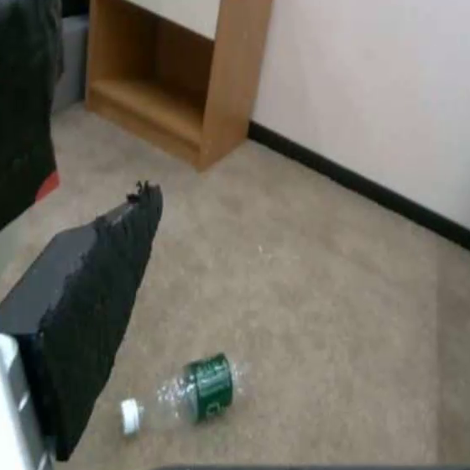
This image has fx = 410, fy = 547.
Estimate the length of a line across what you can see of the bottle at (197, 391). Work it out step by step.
True span ≈ 19.1 cm
Edge pixels: (121, 415), (242, 377)
Span in pixels = √((242 - 121)² + (415 - 377)²) = 127 px
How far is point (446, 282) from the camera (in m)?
1.068
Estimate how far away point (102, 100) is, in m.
1.180
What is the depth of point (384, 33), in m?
1.204
